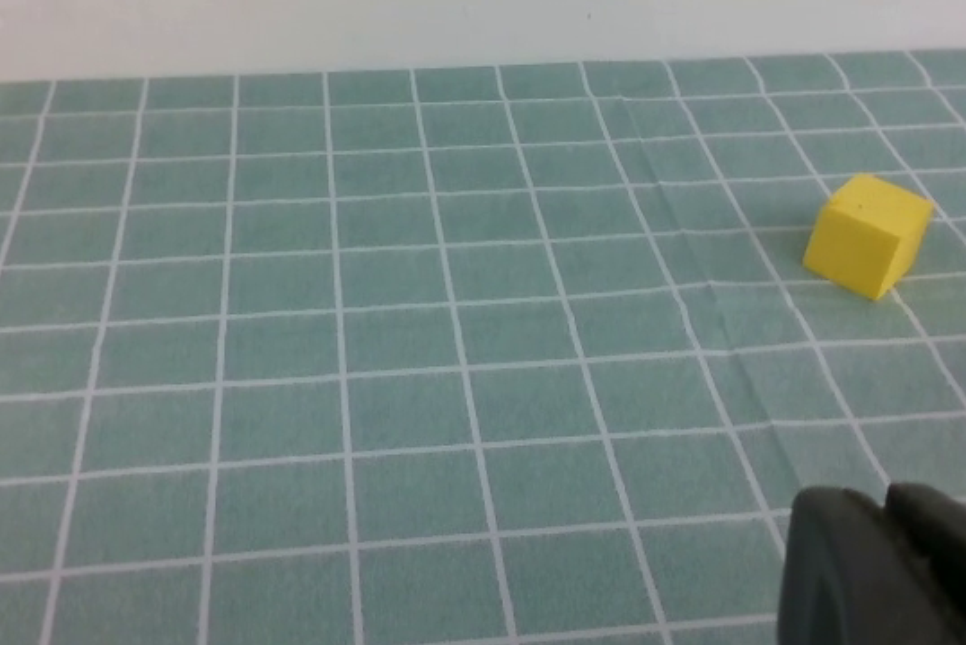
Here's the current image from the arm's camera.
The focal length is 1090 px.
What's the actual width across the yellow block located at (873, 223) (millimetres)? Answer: 45 mm
